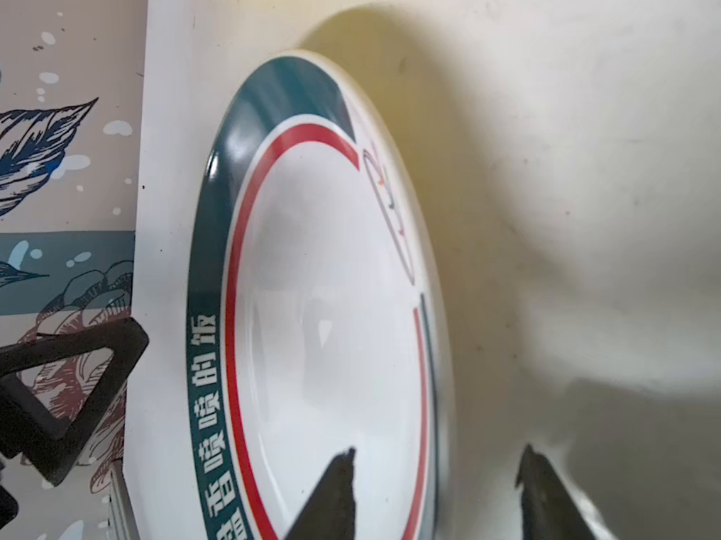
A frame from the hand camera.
Of the surface at (519, 7) and the surface at (97, 490), the shallower in depth is the surface at (519, 7).
Of the surface at (503, 110) and the surface at (297, 435), the one nearer the lens is the surface at (503, 110).
The surface at (114, 177) is farther from the camera than the surface at (624, 442) by five hundred seventeen millimetres.
Measured point to point, the surface at (662, 220) and the surface at (114, 177) are six hundred thirty-three millimetres apart.
